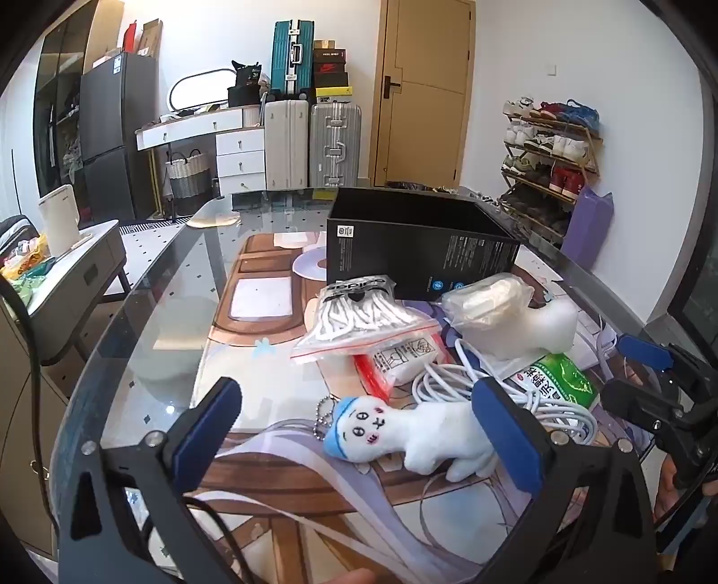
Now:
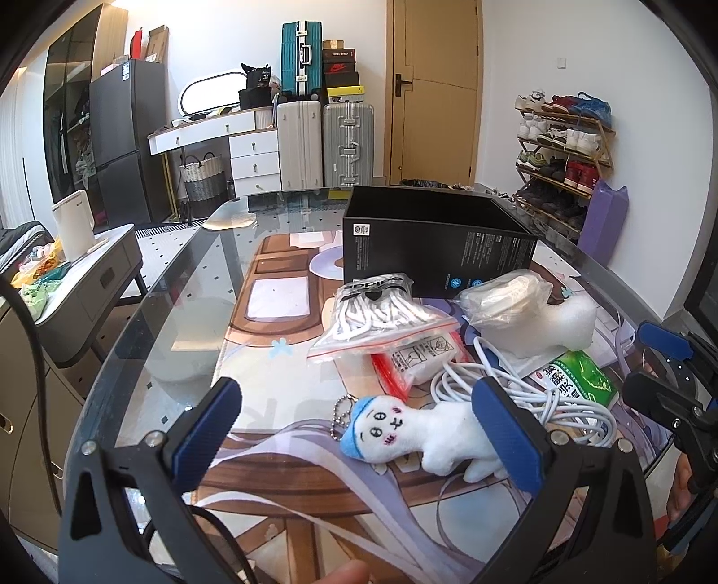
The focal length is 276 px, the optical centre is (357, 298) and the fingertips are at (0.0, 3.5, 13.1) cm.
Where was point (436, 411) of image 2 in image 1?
[417, 411]
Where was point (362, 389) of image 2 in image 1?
[344, 389]
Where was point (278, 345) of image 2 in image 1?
[261, 345]
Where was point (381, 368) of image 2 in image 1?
[363, 369]
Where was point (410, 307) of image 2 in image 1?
[392, 308]
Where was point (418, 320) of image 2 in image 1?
[400, 321]
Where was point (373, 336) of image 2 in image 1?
[356, 336]
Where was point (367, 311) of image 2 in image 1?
[350, 311]
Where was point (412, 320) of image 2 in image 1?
[394, 322]
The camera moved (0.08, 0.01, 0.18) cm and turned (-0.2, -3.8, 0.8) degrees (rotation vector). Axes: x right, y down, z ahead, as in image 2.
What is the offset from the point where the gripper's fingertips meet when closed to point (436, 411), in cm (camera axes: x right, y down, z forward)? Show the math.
In image 1: (417, 411)
Lens distortion: small
Without the rotation = (417, 411) rotated by (0.2, 3.8, -0.8) degrees = (438, 411)
Shift in x = 438 − 436 = 2 px, too small to triangulate
Depth ≈ 12.2 cm
Right of the camera ≈ 3.8 cm
Down from the camera ≈ 5.4 cm
Offset = (right, down, depth) − fingertips = (3.8, 5.4, 12.2) − (0.0, 3.5, 13.1) = (3.8, 1.9, -0.9) cm
Between the fingers? maybe
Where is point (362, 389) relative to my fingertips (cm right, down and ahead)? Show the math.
In image 1: (344, 389)
Lens distortion: small
Without the rotation = (344, 389) rotated by (0.2, 3.8, -0.8) degrees = (364, 388)
Shift in x = 364 − 362 = 2 px, too small to triangulate
Depth ≈ 17.1 cm
Right of the camera ≈ 0.3 cm
Down from the camera ≈ 5.8 cm
Offset = (right, down, depth) − fingertips = (0.3, 5.8, 17.1) − (0.0, 3.5, 13.1) = (0.3, 2.3, 4.0) cm
Between the fingers? no
